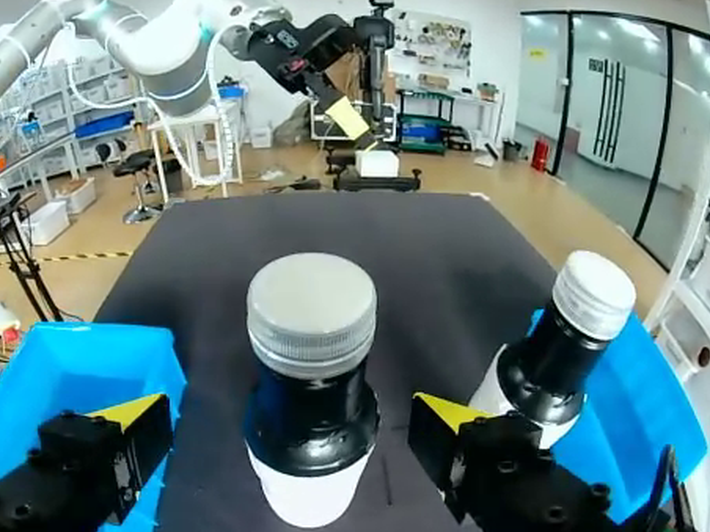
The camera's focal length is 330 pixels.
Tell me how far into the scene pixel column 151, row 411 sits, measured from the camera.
8.2 centimeters
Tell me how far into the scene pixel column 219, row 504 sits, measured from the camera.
18.4 centimeters
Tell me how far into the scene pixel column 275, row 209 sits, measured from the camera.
58.1 centimeters
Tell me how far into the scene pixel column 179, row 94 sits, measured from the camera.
38.4 centimeters
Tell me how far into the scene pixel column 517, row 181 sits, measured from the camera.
328.4 centimeters
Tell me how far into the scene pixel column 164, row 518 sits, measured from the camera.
16.2 centimeters
